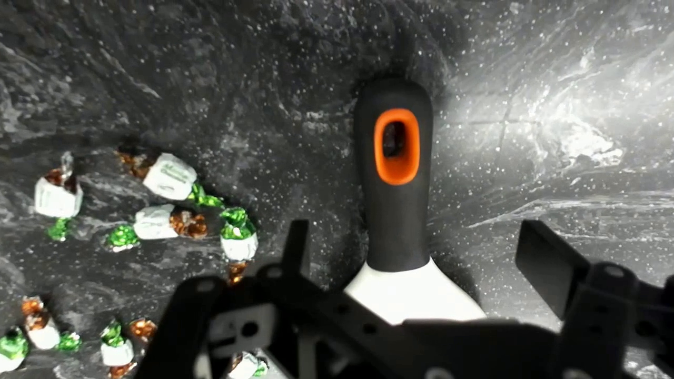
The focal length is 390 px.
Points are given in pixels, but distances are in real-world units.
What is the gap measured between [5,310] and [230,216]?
19.5 centimetres

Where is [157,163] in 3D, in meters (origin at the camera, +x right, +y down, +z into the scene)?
(-0.092, -0.014, 0.194)

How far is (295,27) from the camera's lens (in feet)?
0.560

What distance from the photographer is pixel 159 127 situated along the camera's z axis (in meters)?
0.195

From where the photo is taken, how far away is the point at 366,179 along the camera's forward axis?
192 millimetres

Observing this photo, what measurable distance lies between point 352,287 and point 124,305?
0.164 m

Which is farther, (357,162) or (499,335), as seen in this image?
(357,162)

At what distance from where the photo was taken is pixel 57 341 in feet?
0.891

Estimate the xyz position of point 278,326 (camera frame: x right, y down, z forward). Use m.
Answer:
(-0.019, 0.041, 0.117)

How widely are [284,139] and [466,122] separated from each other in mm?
95

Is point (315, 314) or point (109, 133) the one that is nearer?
point (315, 314)

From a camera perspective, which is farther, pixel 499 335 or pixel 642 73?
pixel 642 73

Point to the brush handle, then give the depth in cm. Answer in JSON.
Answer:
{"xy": [398, 227], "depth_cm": 19.9}

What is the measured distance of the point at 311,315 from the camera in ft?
0.294

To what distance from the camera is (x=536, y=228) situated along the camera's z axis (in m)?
0.145

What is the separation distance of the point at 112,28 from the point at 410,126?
0.137 m

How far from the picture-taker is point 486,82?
0.616 ft

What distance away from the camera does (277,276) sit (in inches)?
4.45
